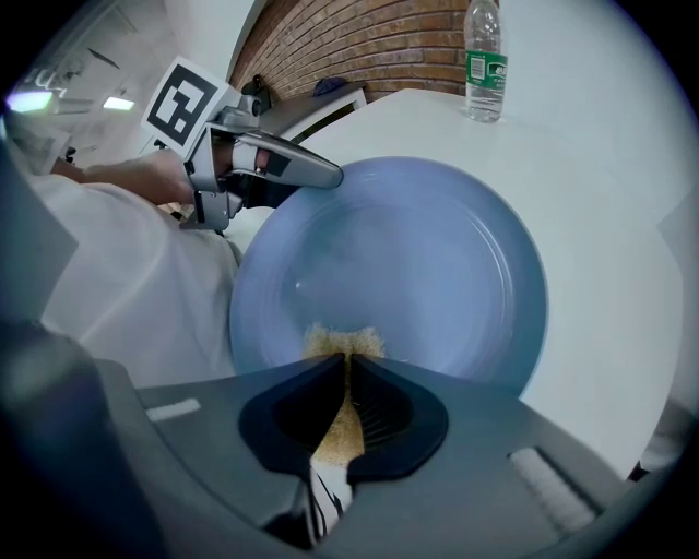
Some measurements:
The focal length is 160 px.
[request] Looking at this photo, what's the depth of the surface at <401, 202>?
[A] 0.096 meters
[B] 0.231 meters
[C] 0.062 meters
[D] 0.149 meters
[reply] [D] 0.149 meters
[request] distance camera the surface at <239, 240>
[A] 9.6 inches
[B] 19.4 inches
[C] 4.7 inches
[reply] [A] 9.6 inches
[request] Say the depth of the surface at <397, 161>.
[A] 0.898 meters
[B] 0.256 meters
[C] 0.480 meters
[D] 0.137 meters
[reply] [D] 0.137 meters
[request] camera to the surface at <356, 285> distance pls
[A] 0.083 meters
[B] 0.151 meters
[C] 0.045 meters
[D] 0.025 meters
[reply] [B] 0.151 meters
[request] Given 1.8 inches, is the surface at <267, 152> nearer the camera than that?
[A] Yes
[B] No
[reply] [B] No
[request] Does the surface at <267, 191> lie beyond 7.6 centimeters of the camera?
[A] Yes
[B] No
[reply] [A] Yes
